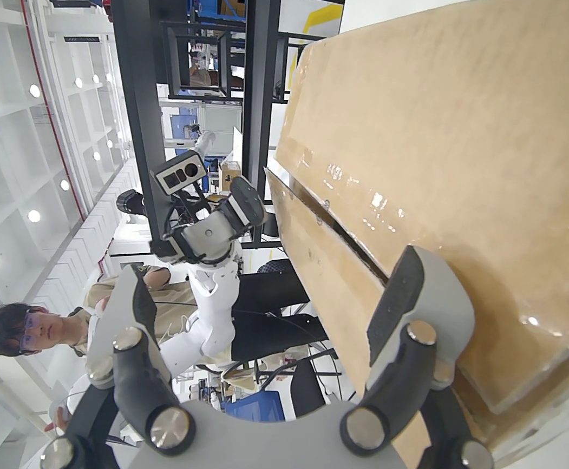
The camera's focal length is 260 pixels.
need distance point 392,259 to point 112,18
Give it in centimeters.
76.6

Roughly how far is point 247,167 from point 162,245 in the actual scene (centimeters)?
81.9

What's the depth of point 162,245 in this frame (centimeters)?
28.8

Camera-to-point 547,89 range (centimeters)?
6.6

